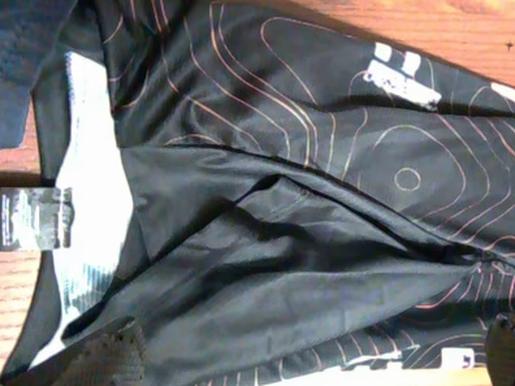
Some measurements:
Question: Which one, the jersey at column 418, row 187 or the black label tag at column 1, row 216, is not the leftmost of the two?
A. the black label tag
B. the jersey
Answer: B

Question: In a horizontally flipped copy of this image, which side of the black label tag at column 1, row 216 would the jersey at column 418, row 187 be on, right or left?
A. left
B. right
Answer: A

